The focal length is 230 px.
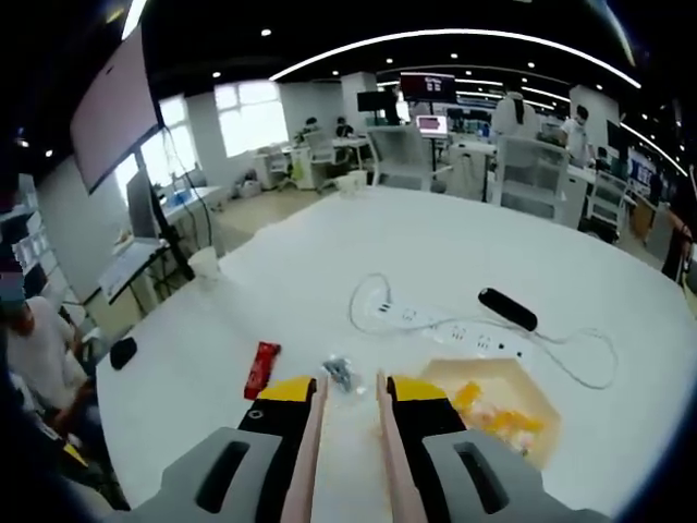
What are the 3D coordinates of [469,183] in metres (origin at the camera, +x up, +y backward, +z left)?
(0.914, -2.095, -1.246)

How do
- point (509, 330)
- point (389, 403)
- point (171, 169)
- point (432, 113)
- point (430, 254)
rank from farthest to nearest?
point (171, 169) → point (432, 113) → point (430, 254) → point (509, 330) → point (389, 403)

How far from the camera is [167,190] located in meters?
1.81

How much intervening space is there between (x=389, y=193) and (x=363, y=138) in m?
3.32

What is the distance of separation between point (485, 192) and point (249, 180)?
13.999 ft

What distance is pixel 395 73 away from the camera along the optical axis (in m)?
4.26

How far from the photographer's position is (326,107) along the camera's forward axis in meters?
4.99

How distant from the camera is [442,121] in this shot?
202.5 cm

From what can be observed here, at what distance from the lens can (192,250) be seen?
1.98 metres

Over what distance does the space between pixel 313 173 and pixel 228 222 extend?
158.4cm

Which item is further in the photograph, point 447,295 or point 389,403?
point 447,295

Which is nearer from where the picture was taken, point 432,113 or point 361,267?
point 361,267

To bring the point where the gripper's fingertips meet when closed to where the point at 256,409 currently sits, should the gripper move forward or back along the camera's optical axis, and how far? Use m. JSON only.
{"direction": "back", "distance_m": 0.062}

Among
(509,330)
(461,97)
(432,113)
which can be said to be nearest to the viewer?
(509,330)

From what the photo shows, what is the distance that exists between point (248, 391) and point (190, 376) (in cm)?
13.5

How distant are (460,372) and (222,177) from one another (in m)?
4.98

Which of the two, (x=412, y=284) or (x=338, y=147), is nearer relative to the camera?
(x=412, y=284)

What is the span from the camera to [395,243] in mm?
539

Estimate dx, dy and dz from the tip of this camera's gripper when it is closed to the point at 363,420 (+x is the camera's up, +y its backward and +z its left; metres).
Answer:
(-0.122, -0.104, -0.002)

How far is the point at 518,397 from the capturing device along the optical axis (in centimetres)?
19.6

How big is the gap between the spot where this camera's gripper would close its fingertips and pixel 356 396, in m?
0.17

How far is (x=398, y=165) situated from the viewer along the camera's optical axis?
1.53 metres

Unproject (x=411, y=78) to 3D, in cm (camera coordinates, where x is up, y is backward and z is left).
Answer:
(200.0, -174.3, -61.8)

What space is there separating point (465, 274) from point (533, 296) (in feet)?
0.49

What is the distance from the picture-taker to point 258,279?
1.608 feet

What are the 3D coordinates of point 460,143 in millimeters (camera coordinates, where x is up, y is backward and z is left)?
(1486, -2200, -1267)

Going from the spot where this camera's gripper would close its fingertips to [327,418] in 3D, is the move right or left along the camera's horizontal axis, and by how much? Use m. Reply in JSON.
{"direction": "left", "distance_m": 0.041}
